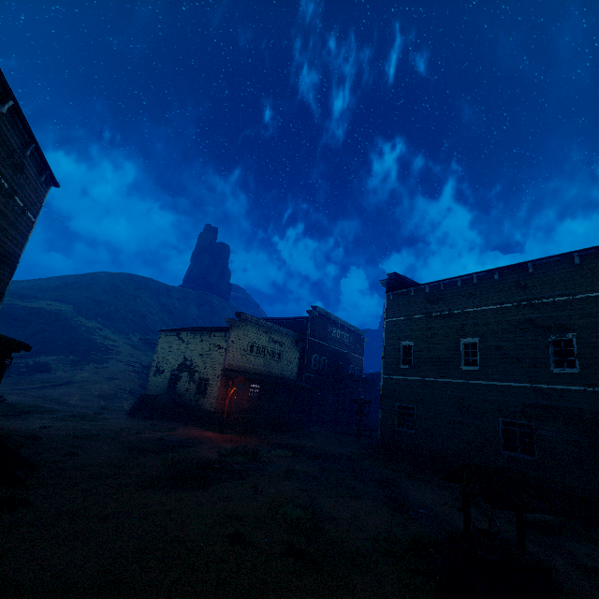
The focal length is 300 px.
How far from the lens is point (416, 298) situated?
20297 mm

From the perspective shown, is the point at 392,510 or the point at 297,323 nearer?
the point at 392,510

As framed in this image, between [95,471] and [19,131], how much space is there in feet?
39.8

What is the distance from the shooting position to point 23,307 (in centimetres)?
4503

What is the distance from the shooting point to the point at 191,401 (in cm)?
2428

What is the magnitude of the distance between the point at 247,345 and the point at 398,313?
12668mm

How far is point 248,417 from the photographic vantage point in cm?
2308

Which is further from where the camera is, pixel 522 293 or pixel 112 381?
pixel 112 381

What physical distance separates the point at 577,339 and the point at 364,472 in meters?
11.3

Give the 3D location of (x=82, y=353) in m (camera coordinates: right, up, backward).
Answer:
(-29.41, -7.31, -40.66)

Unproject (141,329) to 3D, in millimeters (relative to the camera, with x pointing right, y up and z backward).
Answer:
(-30985, -5976, -58844)

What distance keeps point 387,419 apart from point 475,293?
9.65m

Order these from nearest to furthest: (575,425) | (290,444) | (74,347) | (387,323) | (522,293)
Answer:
(575,425) < (522,293) < (290,444) < (387,323) < (74,347)

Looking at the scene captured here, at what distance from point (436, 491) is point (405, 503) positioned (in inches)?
116

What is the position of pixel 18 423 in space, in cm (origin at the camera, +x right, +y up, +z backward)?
(-1415, -624, -1507)

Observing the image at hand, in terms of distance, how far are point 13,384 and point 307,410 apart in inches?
1132

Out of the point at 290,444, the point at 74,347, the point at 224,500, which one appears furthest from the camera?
the point at 74,347

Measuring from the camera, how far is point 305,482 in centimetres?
1174

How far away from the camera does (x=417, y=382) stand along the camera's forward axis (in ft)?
61.0

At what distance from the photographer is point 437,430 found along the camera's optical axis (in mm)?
16859

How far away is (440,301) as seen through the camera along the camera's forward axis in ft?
61.6

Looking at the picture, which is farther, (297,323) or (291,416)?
(297,323)

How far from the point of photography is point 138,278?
75188 millimetres
